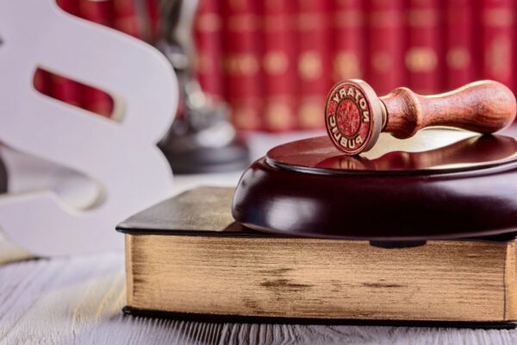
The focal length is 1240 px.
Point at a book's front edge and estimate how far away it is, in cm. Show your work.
Pixel: (128, 267)
Endpoints: (128, 235), (129, 303)
Size in pixels = sqrt((129 - 128)^2 + (303 - 235)^2) = 68 px
Physical size ≈ 2.6 cm
Distance = focal length * physical size / size in pixels = 1240 * 2.6 / 68 = 47.4 cm
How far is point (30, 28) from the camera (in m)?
0.58
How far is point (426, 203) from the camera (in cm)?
42.2
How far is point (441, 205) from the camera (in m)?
0.42
